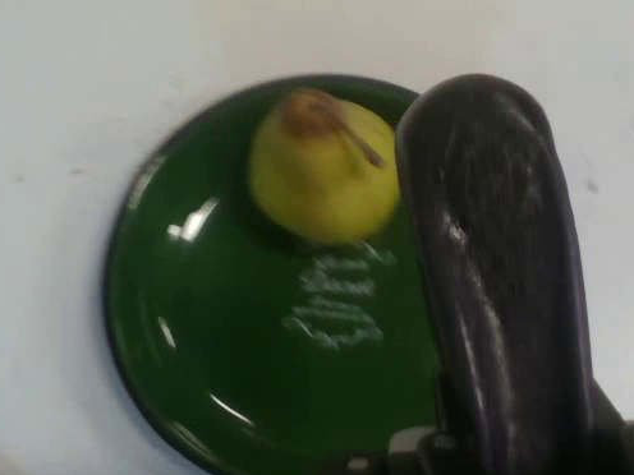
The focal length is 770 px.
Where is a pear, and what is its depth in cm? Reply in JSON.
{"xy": [324, 178], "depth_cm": 36.6}
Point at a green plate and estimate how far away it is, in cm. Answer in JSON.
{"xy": [272, 355], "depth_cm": 40.5}
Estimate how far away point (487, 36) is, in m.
0.457
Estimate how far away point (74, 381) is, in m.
0.395
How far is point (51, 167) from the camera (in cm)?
41.2
